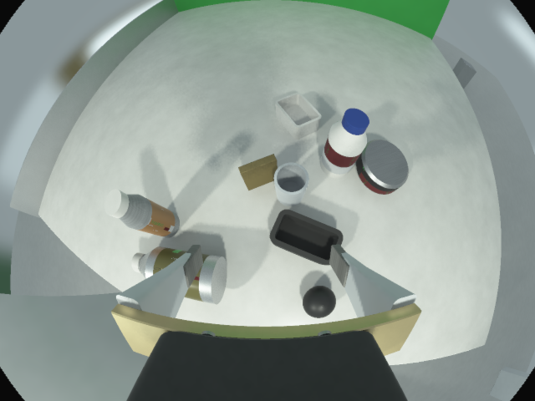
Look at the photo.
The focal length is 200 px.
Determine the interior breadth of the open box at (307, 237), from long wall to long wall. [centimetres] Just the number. 3.5
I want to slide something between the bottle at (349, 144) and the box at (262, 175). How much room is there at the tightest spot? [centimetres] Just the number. 7.0
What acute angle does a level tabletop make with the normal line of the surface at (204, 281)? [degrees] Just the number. 90
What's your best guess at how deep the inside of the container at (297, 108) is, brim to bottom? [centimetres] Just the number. 2.9
